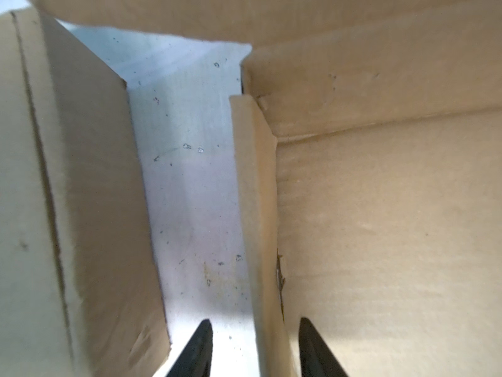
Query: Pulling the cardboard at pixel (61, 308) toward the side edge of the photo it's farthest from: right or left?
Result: Right
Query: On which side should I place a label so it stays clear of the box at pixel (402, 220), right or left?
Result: Left
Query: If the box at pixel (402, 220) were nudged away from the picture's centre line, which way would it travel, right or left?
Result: Right
